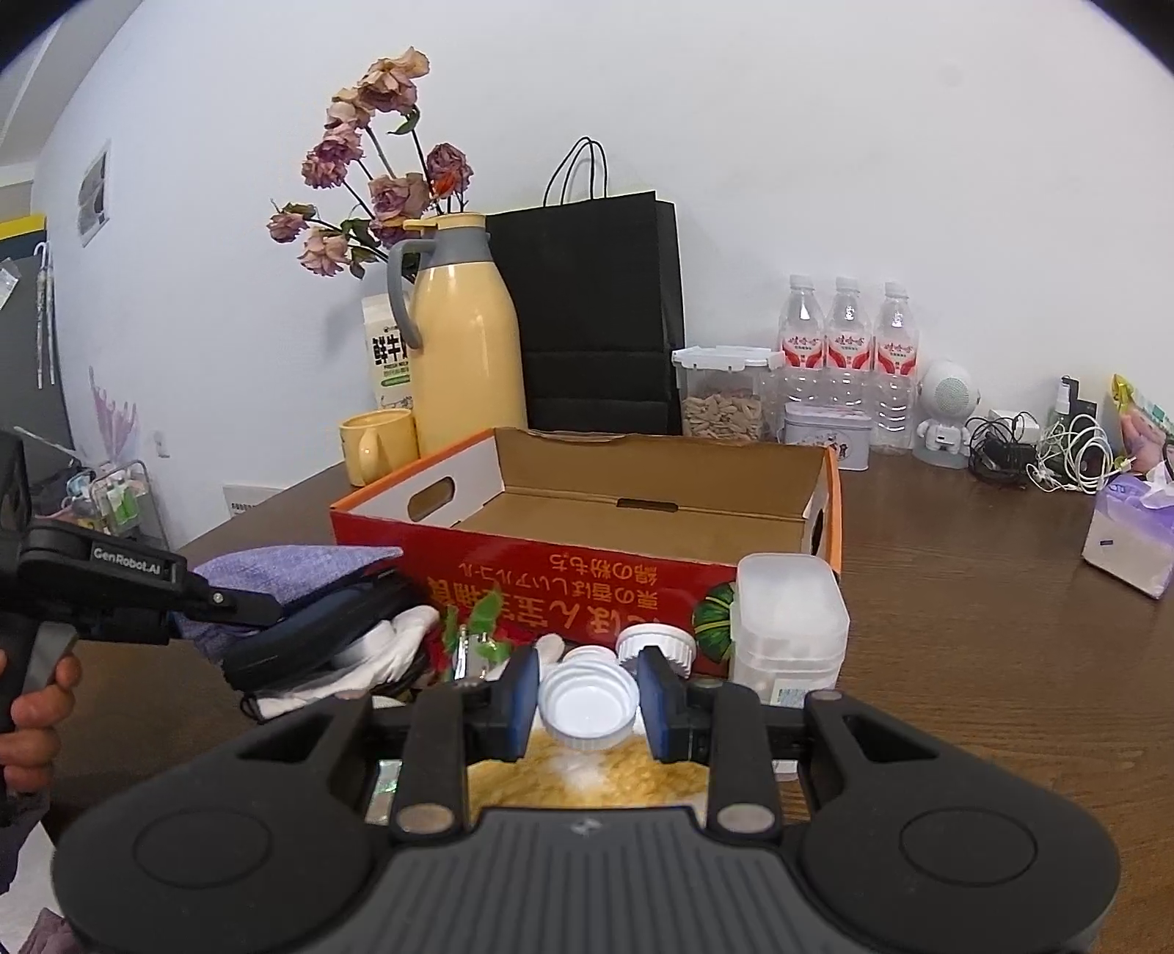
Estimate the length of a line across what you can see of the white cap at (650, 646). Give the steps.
Actual size ~ 4.0 cm
Edge pixels: (617, 642), (695, 653)
Size in pixels = sqrt((695 - 617)**2 + (653 - 642)**2) = 79 px
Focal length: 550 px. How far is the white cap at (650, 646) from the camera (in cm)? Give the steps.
Depth = focal length * actual size / size in pixels = 550 * 4.0 / 79 = 27.8 cm
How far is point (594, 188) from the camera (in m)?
0.669
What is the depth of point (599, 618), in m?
0.294
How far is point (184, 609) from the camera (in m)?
0.181
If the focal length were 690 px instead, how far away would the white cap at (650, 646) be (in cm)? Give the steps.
Depth = focal length * actual size / size in pixels = 690 * 4.0 / 79 = 34.9 cm
